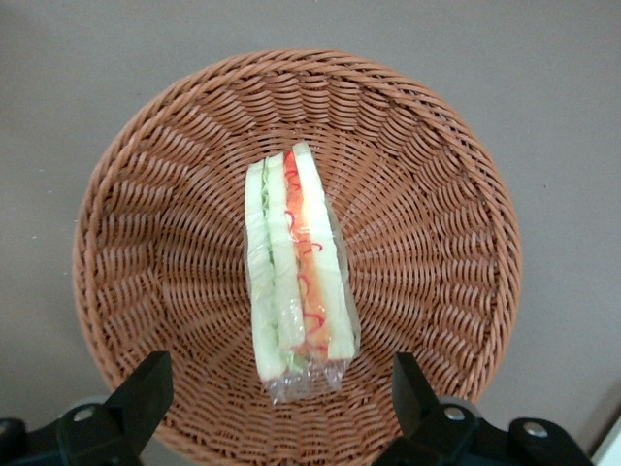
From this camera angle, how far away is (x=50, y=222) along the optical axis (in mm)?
295

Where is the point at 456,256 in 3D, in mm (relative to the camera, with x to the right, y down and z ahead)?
(105, 14, 274)

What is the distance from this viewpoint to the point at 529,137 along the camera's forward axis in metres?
0.290

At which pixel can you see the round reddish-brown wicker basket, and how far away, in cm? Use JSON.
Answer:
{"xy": [146, 222], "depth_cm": 27.5}

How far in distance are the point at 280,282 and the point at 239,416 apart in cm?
15.3

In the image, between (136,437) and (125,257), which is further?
(125,257)

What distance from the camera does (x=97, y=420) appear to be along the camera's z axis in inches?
4.03

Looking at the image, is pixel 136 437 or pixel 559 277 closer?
pixel 136 437

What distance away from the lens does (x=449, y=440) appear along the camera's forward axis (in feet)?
0.305

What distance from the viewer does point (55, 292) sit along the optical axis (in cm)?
30.1

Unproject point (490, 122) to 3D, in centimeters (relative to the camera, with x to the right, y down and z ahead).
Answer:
(13.6, -8.9, 28.8)

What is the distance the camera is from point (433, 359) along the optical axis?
279 millimetres

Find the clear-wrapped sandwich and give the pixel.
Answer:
[296,271]

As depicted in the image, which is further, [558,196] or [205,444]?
[558,196]

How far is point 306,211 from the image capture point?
0.210 metres

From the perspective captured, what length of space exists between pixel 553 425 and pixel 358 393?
215 mm

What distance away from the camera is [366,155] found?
276 mm

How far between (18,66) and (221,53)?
0.151 meters

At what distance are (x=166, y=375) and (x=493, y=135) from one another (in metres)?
0.277
